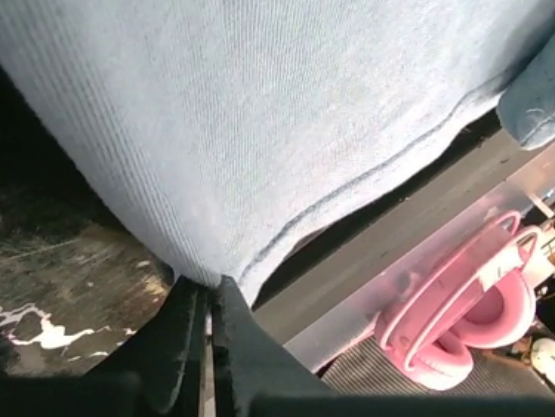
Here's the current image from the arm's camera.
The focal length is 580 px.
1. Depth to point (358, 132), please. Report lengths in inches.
Approx. 5.8 inches
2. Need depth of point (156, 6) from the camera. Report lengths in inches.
Approx. 2.9 inches
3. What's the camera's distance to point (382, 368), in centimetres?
Approx. 62.1 centimetres
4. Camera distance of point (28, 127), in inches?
Approx. 3.1 inches
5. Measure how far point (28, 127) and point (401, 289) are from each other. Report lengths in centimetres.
Approx. 47.4 centimetres
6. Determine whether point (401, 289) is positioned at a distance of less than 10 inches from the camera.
No
